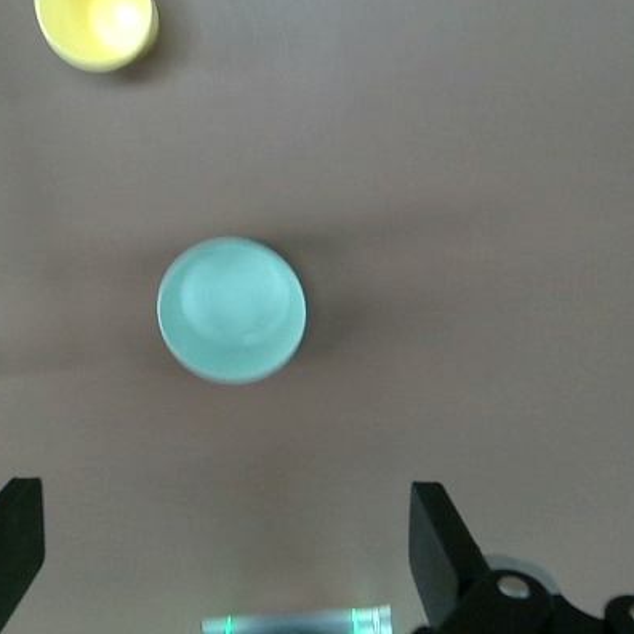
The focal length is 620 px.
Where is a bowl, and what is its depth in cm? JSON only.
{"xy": [231, 309], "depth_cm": 54.6}
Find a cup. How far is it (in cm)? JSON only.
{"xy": [96, 5], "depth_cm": 47.4}
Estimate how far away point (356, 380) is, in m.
0.569
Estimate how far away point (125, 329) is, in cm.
55.8
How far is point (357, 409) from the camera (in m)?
0.577
